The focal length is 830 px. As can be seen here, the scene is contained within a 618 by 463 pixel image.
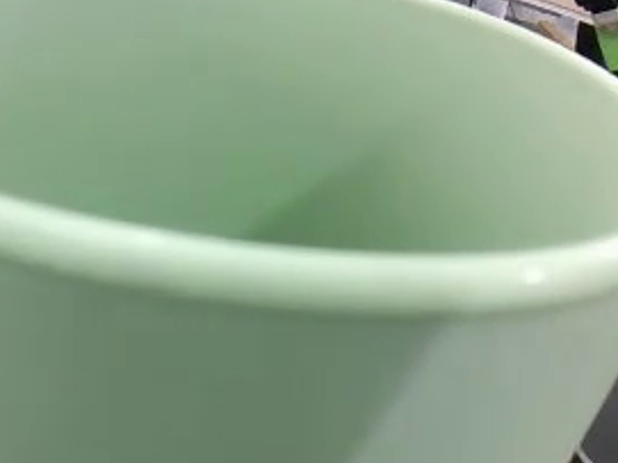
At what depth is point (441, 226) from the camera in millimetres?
114

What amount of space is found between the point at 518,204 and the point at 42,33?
0.215ft

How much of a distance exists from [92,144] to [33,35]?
0.063 ft

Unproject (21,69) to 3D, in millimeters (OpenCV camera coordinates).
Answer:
(-37, -22, 103)

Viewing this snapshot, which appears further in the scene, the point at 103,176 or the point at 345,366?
the point at 103,176

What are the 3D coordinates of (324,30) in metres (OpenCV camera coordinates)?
(0.003, -0.028, 0.114)

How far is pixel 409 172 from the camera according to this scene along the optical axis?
11.5 centimetres

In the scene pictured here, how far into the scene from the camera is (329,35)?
4.49 inches

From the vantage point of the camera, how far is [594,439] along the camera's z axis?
39.6 cm

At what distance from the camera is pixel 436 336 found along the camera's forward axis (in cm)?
4.8

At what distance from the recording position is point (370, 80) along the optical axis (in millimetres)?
115

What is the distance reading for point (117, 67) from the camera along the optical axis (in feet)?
0.366

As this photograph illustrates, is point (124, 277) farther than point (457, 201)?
No

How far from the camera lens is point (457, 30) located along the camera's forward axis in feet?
0.351

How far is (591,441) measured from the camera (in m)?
0.393

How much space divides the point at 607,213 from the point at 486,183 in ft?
0.076

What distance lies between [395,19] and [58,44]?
4.6 cm

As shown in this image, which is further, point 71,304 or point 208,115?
point 208,115

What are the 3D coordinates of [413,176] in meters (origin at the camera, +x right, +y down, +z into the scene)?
(0.015, -0.008, 0.115)

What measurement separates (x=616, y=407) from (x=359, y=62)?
14.55 inches

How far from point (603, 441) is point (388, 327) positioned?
39.2 centimetres
